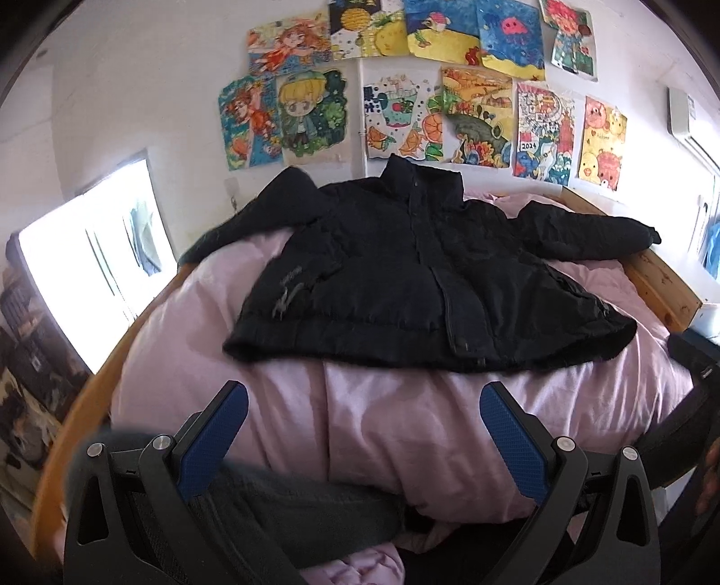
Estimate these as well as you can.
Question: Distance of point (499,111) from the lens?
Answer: 67.3 cm

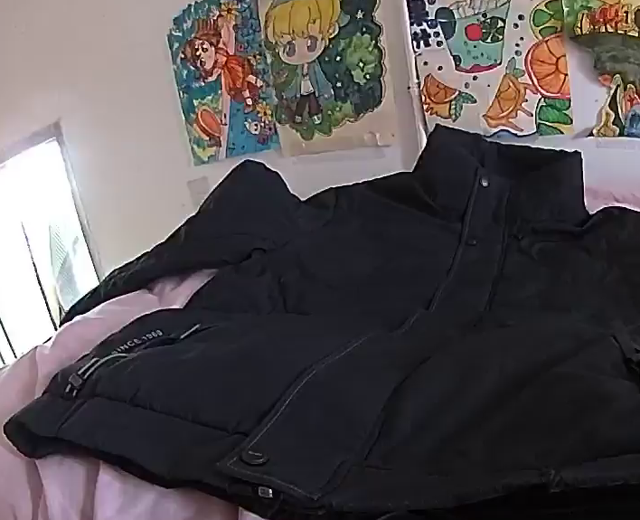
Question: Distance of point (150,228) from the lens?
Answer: 124.7 cm

